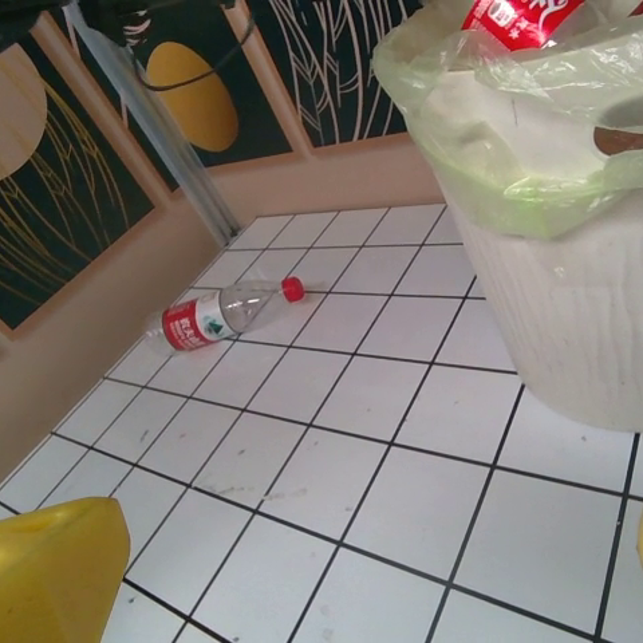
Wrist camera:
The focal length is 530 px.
Prompt: Does the end effector have to travel left to line up with the bin seen at (642, 287)? True or false?
Response: False.

Prompt: Depth of the bin seen at (642, 287) from the viewer in millimeters?
Response: 298

